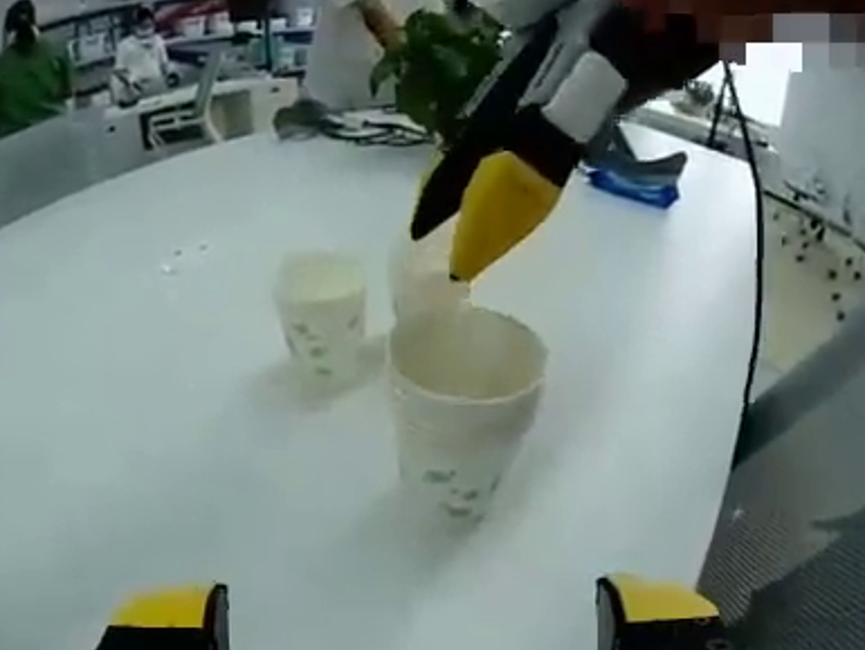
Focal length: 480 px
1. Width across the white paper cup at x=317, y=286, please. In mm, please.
59 millimeters
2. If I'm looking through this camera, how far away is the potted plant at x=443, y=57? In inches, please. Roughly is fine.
27 inches
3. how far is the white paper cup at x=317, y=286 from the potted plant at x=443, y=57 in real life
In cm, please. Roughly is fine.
61 centimeters
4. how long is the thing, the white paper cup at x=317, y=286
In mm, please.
95 millimeters
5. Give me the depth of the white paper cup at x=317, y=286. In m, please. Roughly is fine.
0.34 meters
